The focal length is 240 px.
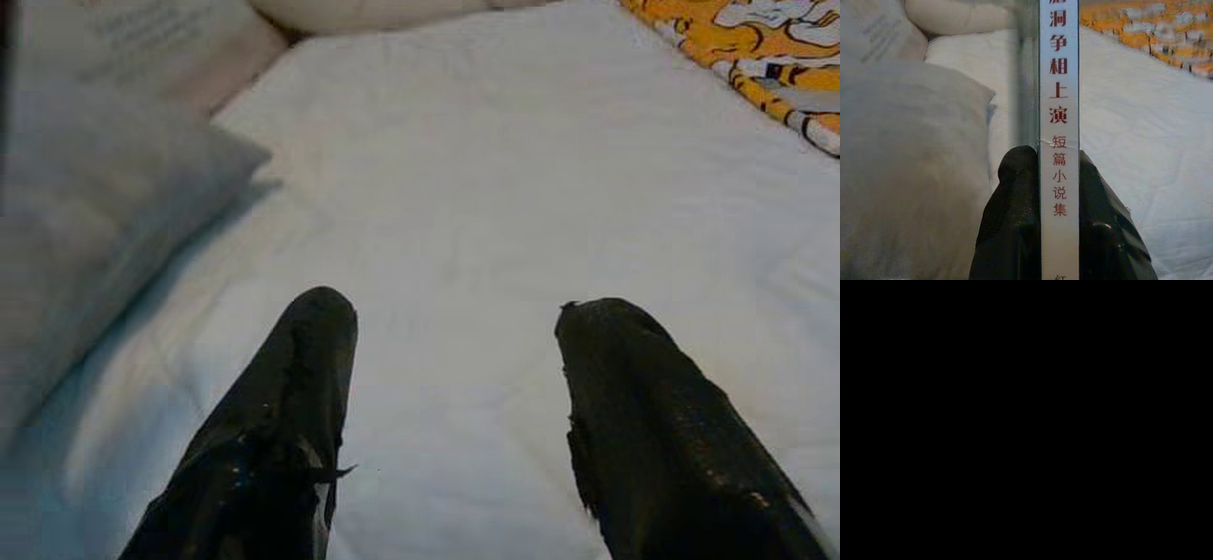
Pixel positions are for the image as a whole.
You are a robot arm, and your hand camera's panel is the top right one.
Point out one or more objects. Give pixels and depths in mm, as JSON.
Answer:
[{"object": "book", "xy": [1058, 87], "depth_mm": 64}, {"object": "grey pillow", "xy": [905, 163], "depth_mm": 232}]

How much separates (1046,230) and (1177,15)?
1.369 metres

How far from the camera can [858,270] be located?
187 millimetres

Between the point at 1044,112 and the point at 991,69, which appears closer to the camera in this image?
the point at 1044,112

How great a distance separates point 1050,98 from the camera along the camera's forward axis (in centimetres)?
6.4

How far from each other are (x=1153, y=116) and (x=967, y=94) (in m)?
0.396

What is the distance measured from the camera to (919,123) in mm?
278

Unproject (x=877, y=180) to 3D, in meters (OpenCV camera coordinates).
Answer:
(-0.137, 0.035, 0.214)

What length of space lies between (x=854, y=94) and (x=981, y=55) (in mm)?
616

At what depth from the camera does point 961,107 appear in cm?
35.5

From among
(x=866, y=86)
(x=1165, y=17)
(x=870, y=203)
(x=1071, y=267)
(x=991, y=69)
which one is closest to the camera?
(x=1071, y=267)

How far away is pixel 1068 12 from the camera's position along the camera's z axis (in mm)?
65

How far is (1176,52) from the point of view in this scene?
0.757 meters

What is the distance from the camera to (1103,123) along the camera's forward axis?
50.1 centimetres

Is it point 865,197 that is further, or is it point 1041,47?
point 865,197

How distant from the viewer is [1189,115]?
51.8cm

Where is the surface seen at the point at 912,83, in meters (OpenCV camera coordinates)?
(-0.167, -0.083, 0.342)

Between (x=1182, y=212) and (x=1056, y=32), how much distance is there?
388mm
